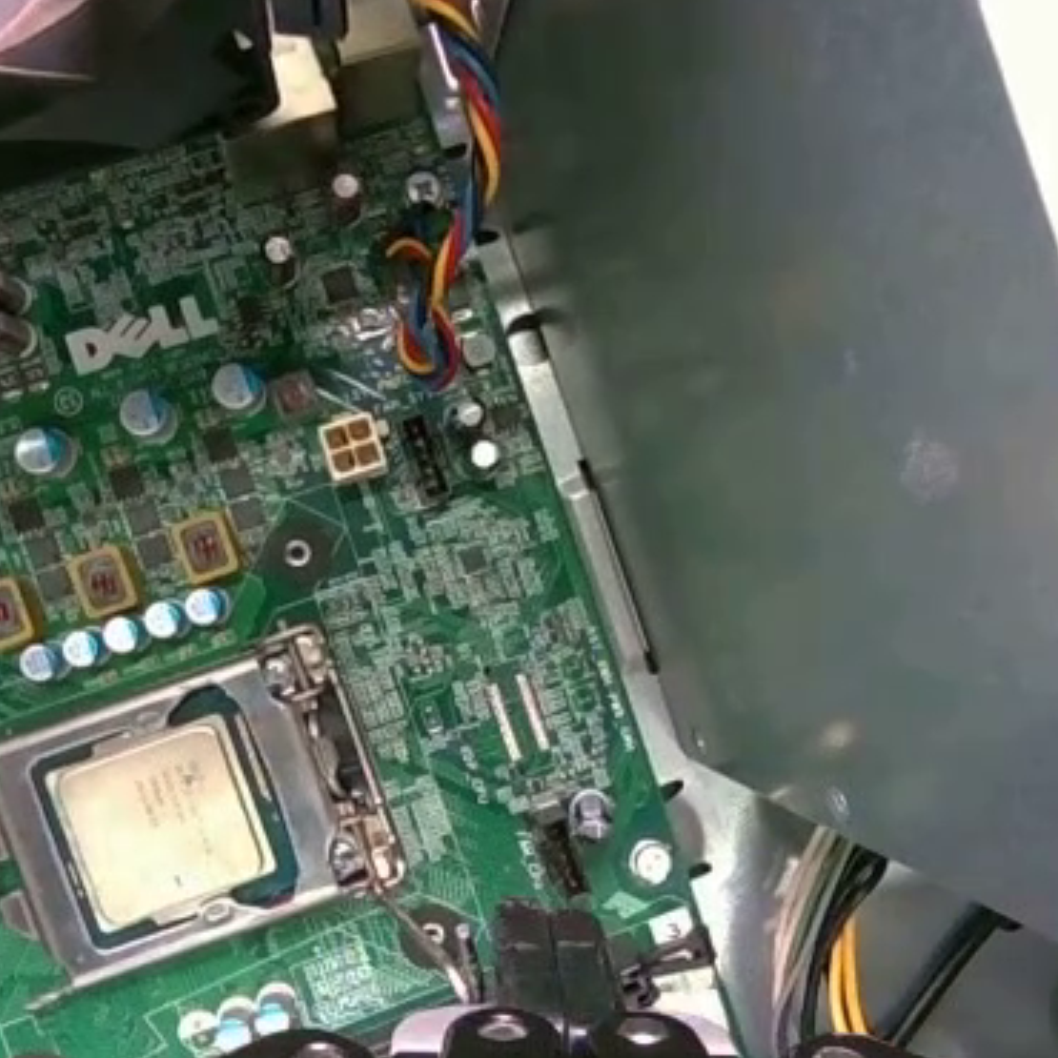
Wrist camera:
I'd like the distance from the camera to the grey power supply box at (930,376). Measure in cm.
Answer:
roughly 9.4 cm
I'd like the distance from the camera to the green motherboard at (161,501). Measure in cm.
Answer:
roughly 20.4 cm
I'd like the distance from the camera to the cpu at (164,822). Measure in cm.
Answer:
roughly 19.9 cm
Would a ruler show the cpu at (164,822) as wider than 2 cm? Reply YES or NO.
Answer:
YES
